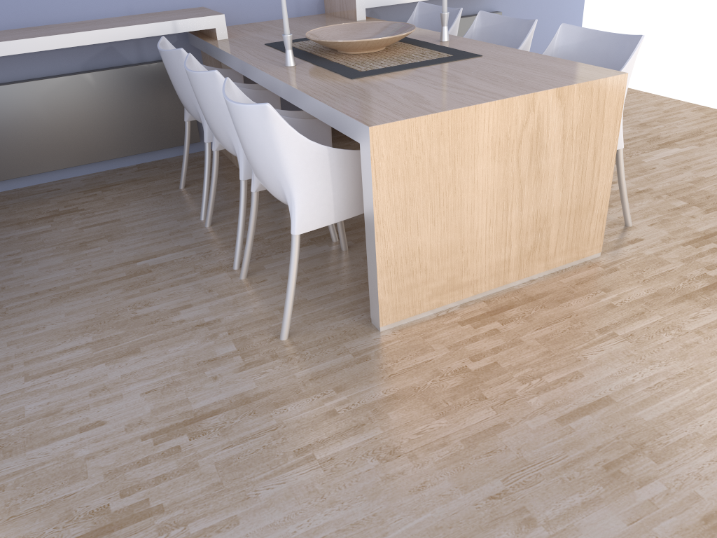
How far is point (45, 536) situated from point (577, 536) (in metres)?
1.25

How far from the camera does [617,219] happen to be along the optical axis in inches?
109

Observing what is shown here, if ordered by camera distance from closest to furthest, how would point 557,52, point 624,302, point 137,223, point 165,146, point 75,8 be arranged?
1. point 624,302
2. point 557,52
3. point 137,223
4. point 75,8
5. point 165,146

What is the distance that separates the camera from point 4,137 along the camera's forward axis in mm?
3374

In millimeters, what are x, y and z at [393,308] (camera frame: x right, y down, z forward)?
(118, 135, 2111)

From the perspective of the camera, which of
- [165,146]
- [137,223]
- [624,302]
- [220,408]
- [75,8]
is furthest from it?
[165,146]

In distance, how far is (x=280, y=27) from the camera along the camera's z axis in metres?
3.54

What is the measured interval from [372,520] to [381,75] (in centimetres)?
158

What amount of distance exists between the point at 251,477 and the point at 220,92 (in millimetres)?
1395

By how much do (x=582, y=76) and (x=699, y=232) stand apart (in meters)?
0.96

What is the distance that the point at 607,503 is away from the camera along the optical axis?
147 centimetres

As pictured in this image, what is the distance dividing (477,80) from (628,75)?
25.3 inches

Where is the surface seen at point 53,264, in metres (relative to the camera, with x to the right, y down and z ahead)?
(-1.34, -0.02, 2.72)

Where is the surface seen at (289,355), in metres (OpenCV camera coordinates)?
(-0.23, 0.29, 2.05)

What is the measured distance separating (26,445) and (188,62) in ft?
5.15

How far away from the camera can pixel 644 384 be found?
71.8 inches

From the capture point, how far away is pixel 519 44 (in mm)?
2960

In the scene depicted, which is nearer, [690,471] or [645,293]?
[690,471]

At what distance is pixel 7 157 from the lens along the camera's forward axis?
3.42 meters

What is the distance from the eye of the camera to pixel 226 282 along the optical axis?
2.49 m

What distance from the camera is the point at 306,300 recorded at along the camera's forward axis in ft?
7.66

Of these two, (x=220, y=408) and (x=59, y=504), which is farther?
(x=220, y=408)

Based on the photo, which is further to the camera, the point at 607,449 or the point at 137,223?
the point at 137,223
